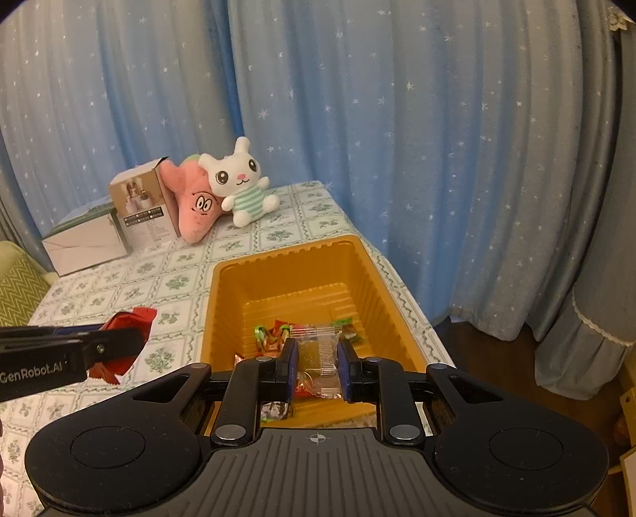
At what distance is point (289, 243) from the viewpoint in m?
0.56

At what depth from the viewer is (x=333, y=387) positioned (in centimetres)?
12.3

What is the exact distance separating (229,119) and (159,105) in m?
0.27

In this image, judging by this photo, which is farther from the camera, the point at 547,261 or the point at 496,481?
the point at 547,261

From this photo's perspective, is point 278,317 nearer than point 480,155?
Yes

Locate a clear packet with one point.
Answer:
(318, 359)

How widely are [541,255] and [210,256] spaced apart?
1.05m

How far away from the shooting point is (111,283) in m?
0.54

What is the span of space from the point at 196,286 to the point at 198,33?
2.129 ft

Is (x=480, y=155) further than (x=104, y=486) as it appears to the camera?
Yes

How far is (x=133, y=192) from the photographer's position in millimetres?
567

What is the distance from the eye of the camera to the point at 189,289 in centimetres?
48.4

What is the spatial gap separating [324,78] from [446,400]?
2.750 ft

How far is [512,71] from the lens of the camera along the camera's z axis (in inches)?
22.73

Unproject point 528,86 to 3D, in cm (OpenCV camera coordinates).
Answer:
(64.1, -57.3, 58.9)

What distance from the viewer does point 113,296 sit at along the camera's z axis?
0.50 metres

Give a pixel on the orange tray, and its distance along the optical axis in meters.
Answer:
(294, 255), 0.426 meters

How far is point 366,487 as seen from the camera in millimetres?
42

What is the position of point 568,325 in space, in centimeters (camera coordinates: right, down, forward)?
(94.7, 18.9, 81.2)
